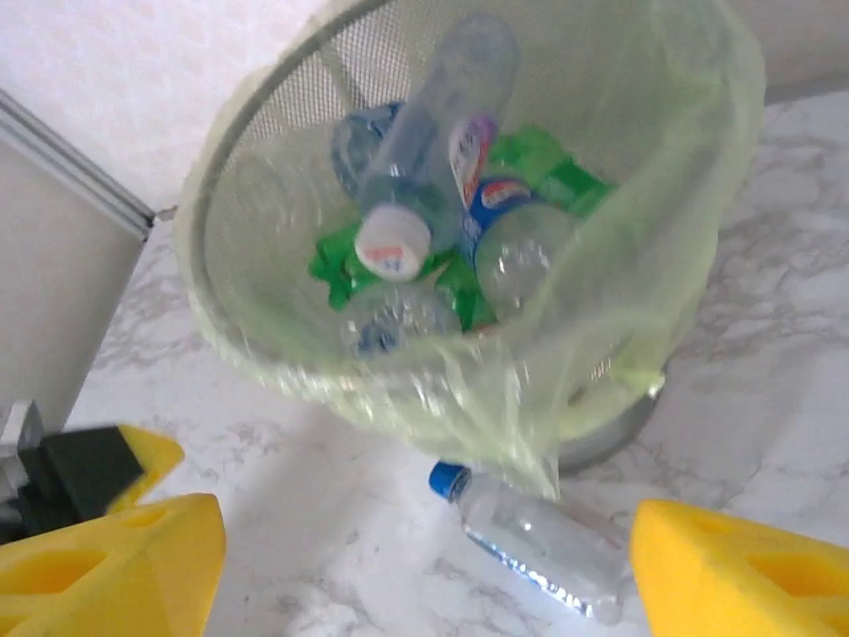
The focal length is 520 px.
> Raising the minimum range of a depth filter until one of the blue cap located at (446, 477) or the bottle located at (411, 205) is dropped, which goes first?
the bottle
> Suppose a cable pulls the blue cap located at (446, 477) and the bottle located at (411, 205) toward the lens at the same speed. Does the bottle located at (411, 205) arrive first?
yes
